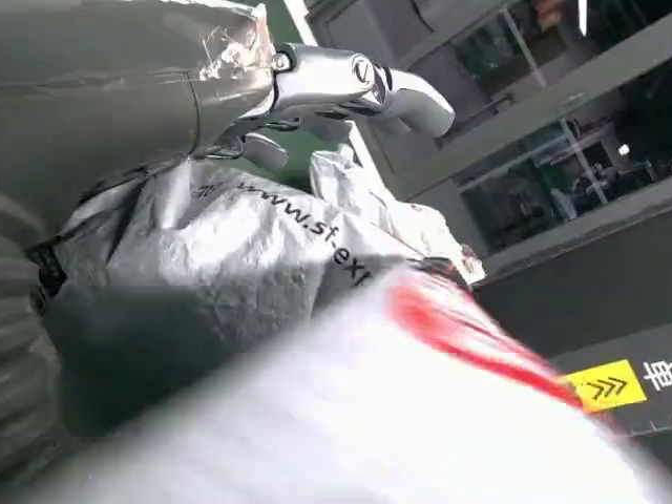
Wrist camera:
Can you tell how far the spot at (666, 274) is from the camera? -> 19.7cm
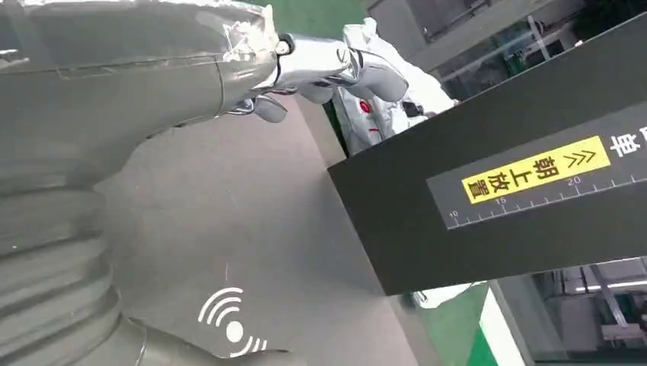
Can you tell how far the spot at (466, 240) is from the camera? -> 27.0cm
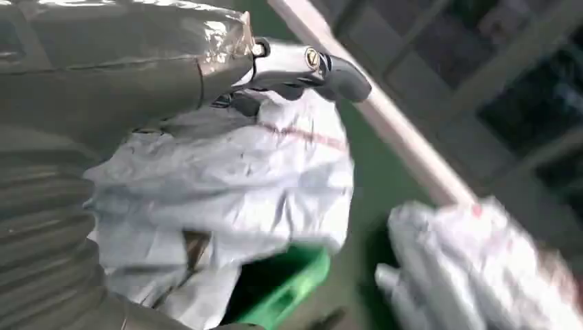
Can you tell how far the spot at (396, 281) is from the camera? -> 37.1cm
